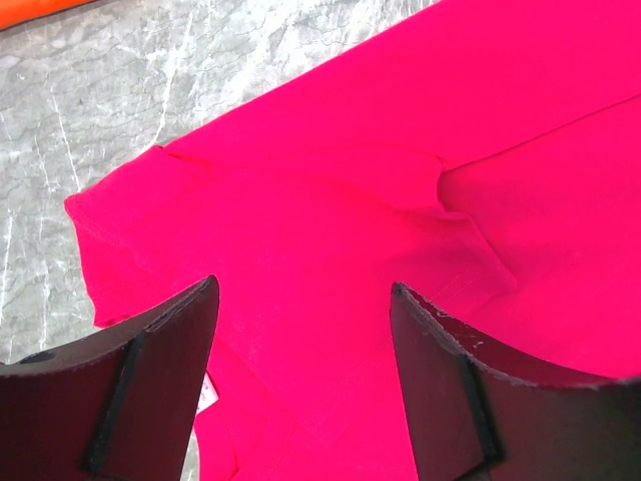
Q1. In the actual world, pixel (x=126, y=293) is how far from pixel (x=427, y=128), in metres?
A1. The distance is about 0.223 metres.

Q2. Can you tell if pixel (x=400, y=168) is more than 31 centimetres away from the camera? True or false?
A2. false

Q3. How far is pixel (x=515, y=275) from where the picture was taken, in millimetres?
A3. Roughly 233 millimetres.

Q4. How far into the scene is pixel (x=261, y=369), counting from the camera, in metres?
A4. That's 0.262 metres.

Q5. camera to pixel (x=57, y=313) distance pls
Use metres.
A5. It's 0.285 metres away.

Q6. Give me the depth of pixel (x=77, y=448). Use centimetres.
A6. Around 6.6 centimetres.

